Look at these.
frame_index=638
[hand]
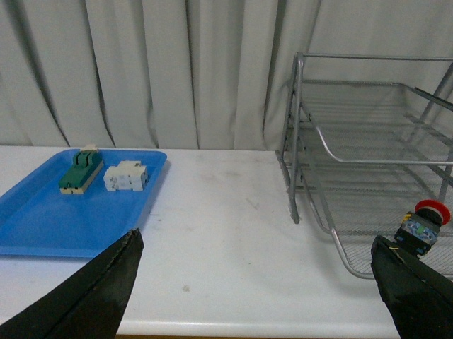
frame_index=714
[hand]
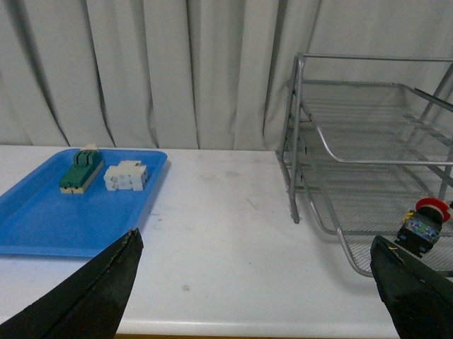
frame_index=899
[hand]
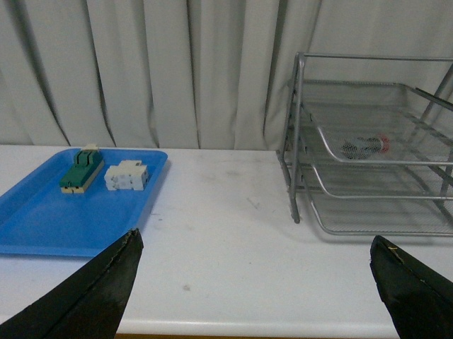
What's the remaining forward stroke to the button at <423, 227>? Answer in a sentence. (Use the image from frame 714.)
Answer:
The along-axis distance from the fingertips to the button at <423, 227> works out to 16.4 cm.
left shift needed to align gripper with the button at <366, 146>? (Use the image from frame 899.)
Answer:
no
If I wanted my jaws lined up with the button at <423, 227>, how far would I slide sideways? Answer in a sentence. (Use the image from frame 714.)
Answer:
With respect to the gripper tips, the lateral displacement of the button at <423, 227> is 21.3 cm to the right.
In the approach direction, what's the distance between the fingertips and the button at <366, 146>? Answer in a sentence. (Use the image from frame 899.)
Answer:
Depth-wise, along the approach, the button at <366, 146> lies in front of the fingers by 29.9 cm.
